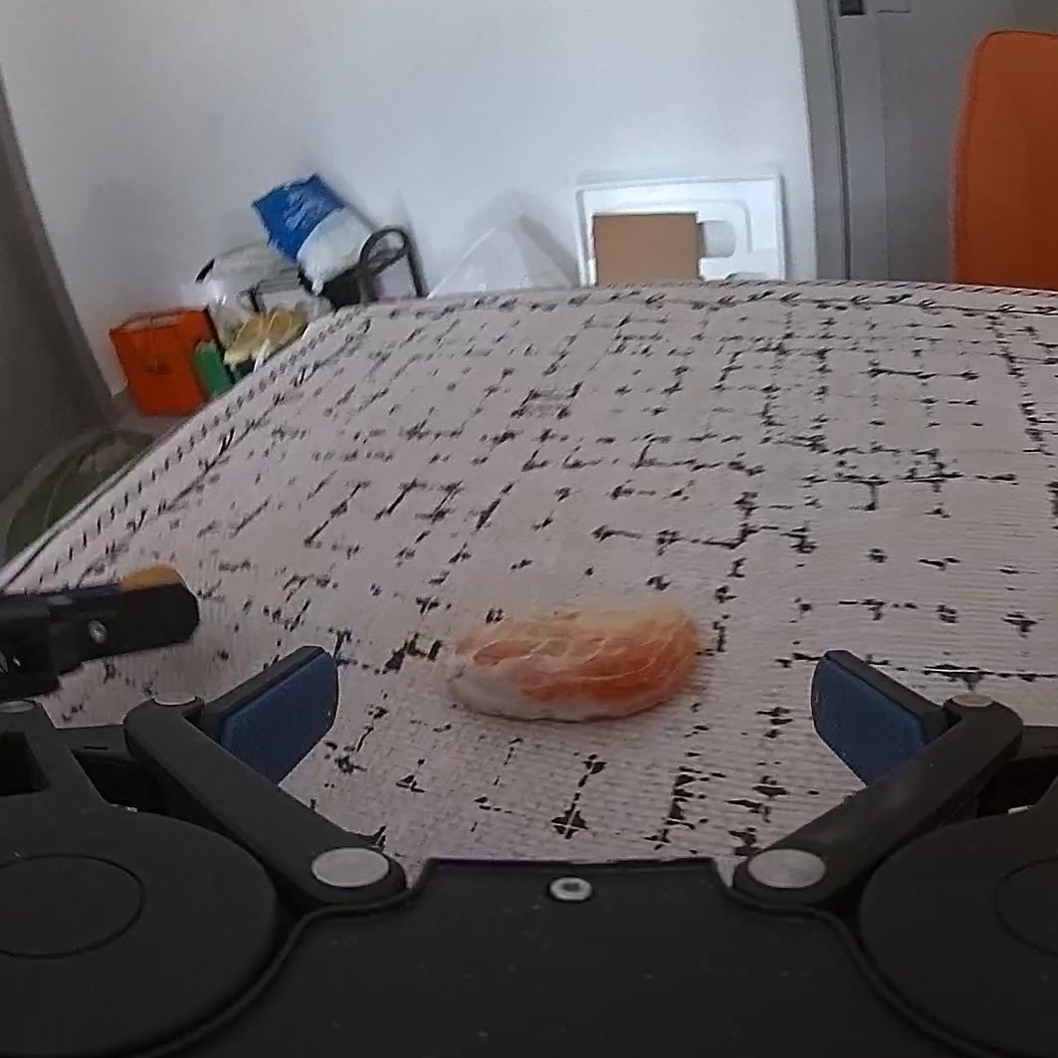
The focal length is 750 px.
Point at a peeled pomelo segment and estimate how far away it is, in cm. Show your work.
Position in the image: (579, 665)
Edges: (450, 674), (696, 658)
Span in the image = sqrt((696 - 450)**2 + (674 - 658)**2) = 247 px
Real span ~ 6.4 cm
Distance = focal length * real span / span in the image = 750 * 6.4 / 247 = 19.4 cm
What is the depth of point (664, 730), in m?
0.18
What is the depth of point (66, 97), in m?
1.82
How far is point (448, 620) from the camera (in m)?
0.22
